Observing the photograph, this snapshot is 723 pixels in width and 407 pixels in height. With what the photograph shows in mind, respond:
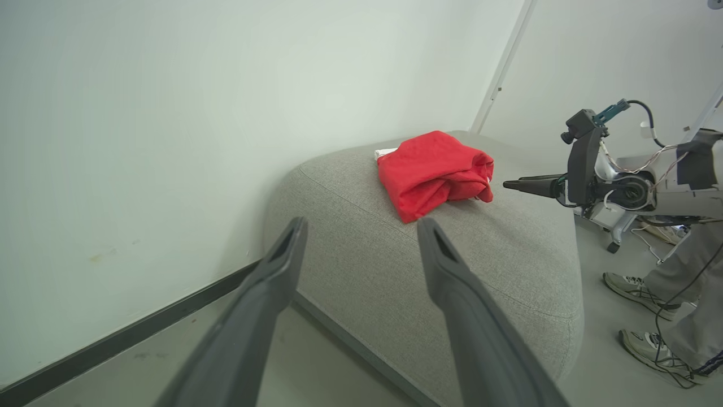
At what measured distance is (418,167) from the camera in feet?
1.447

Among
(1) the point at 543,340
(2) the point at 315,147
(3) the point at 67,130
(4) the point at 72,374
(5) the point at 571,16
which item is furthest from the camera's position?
(5) the point at 571,16

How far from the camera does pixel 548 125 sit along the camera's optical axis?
1.499 m

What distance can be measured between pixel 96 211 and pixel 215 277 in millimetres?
271

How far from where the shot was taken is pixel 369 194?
465 millimetres

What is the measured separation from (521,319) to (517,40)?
5.550ft

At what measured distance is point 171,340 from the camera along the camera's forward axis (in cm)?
49.6

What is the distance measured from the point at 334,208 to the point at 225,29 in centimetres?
29.2

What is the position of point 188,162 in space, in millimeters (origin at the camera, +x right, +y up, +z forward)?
(-258, 83, 405)

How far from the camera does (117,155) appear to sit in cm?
32.7

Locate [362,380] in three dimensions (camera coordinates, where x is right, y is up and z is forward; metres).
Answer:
(0.002, -0.322, 0.539)

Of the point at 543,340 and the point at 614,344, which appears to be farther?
the point at 614,344

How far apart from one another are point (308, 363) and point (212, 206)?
350mm

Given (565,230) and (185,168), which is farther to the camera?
(565,230)

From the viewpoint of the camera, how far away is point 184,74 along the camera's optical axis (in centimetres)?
34.3

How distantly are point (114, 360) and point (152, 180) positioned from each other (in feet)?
1.060

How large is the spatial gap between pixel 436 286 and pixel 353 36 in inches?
23.08

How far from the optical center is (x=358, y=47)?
568 millimetres

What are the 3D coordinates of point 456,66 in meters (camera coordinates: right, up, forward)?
(0.369, 0.589, 1.057)

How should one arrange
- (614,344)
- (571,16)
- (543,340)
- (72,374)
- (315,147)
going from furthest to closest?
(571,16) → (614,344) → (315,147) → (72,374) → (543,340)

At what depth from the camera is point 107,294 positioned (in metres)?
0.397

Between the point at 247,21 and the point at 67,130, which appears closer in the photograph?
the point at 67,130

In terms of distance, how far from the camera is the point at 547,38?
1.382 meters
